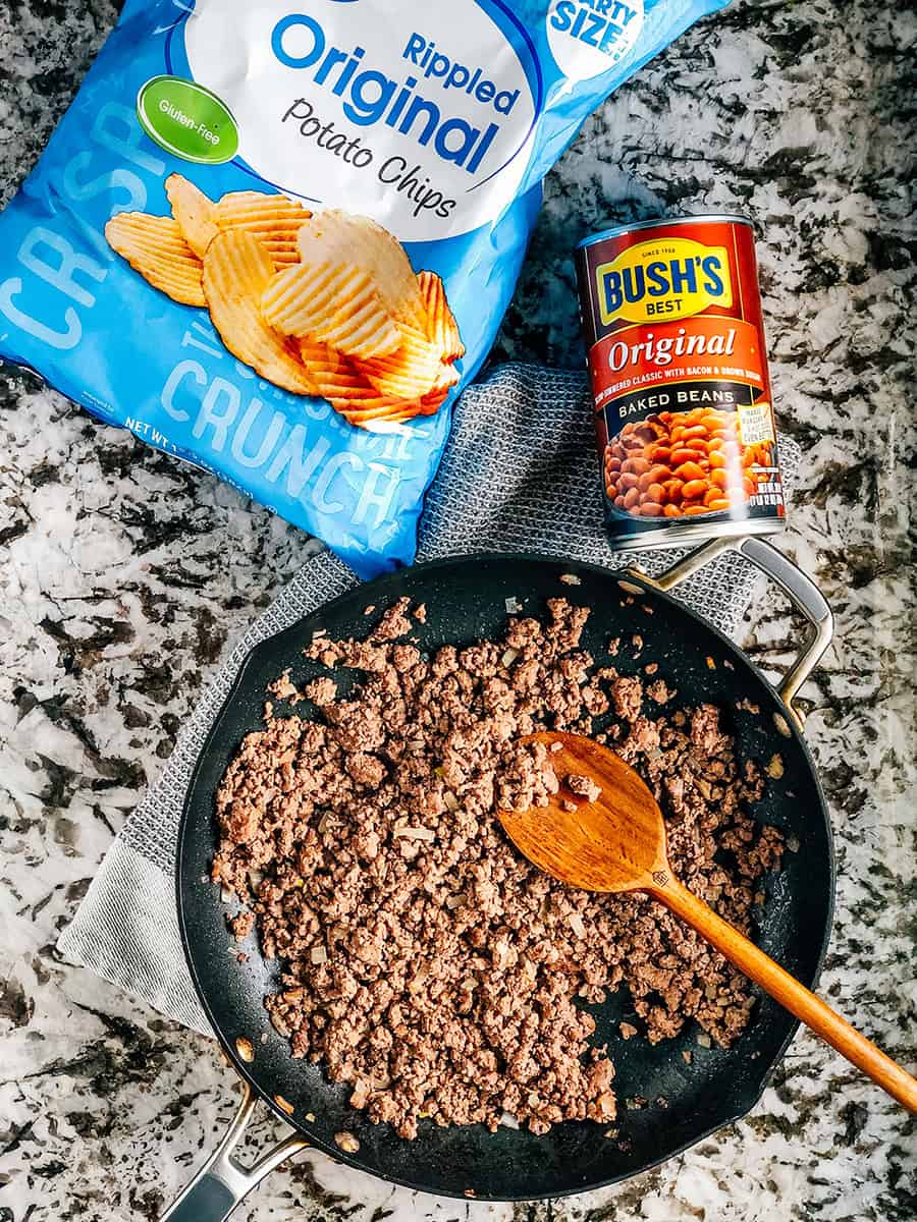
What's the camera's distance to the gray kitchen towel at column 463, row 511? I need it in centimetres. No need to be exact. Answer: 89
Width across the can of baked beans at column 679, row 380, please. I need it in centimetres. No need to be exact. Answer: 8
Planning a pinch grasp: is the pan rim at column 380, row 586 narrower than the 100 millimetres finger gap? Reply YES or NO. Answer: NO
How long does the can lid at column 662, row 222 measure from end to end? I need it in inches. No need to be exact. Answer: 3
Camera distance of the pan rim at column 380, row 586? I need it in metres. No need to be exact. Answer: 0.85
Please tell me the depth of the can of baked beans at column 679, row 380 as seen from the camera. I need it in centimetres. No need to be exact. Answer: 79
